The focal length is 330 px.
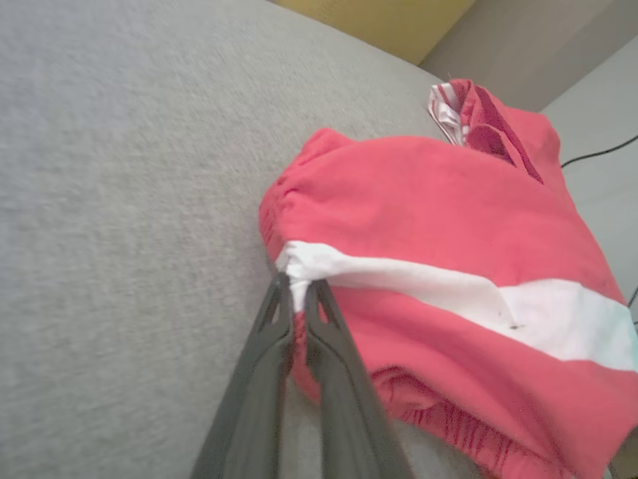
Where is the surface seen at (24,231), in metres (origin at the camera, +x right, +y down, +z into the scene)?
(-0.083, -0.002, 0.084)

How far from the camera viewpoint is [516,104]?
0.64 meters

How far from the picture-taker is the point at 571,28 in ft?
1.75

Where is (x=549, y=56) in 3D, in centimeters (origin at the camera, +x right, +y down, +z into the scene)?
(38.5, -30.5, 56.3)

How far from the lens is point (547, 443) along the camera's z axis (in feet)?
0.38

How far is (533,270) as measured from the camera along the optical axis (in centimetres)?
16.7

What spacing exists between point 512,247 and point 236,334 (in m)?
0.14

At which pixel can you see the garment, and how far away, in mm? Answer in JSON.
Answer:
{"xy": [456, 279], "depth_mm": 130}

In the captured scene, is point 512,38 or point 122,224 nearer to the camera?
point 122,224

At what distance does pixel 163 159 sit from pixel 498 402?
0.15 m

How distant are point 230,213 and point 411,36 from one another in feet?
2.01

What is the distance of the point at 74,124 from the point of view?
0.355 ft

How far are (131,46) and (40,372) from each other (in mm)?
143

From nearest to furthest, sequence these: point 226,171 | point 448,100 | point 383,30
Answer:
point 226,171, point 448,100, point 383,30

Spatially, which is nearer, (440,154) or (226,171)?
(226,171)

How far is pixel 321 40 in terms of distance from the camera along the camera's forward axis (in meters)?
0.28

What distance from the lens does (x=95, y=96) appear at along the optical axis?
11.9 cm

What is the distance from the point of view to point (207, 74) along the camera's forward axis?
16.3 centimetres
